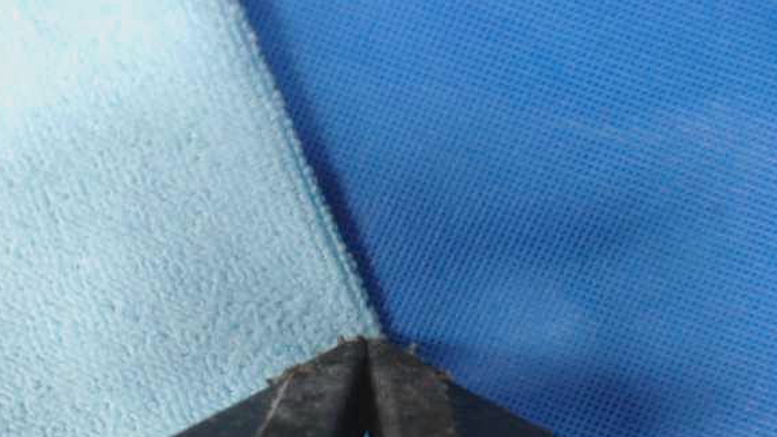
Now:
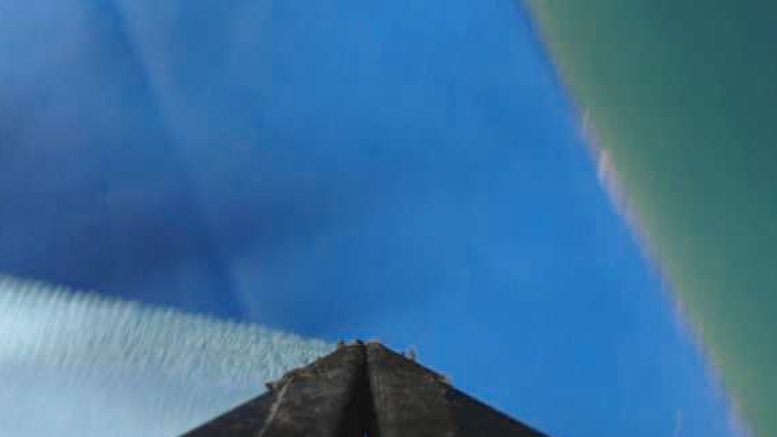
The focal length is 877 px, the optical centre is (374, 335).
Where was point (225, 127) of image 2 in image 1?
out of view
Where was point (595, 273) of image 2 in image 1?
out of view
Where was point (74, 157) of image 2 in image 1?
out of view
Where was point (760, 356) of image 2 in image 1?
out of view
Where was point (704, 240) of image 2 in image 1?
out of view
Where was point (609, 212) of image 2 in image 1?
out of view
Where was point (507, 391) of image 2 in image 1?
out of view
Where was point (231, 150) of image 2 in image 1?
out of view
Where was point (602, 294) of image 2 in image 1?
out of view
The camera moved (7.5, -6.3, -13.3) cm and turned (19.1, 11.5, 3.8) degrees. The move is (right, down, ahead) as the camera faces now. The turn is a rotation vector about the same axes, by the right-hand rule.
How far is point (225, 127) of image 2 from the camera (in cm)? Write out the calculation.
In image 1: out of view, so can't triangulate
Depth by eye: about 37.0 cm
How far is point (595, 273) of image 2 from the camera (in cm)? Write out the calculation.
In image 1: out of view, so can't triangulate
Depth by eye: about 38.1 cm
